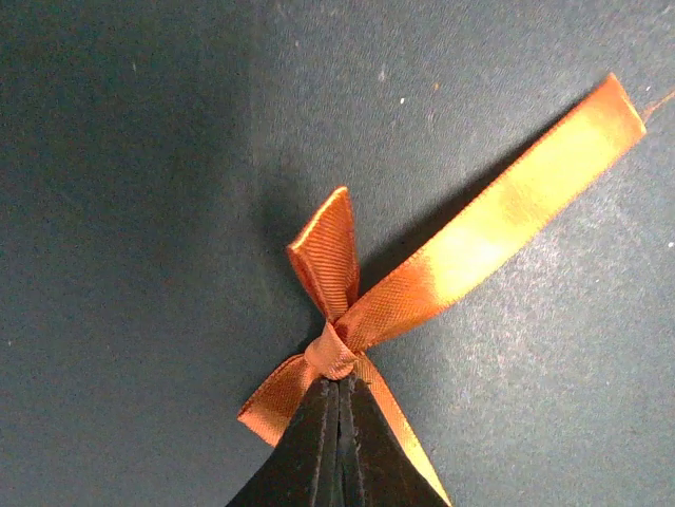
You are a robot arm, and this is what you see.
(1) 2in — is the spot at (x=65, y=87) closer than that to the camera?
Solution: nope
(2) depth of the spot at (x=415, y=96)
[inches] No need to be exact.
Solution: 3in, roughly.
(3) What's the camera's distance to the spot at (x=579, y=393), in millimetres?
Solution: Close to 97mm.
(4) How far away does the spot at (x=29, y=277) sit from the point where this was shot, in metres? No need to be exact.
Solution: Its depth is about 0.09m.
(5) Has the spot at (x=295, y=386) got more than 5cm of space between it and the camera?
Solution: yep
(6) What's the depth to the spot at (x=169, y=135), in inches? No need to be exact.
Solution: Roughly 3in.
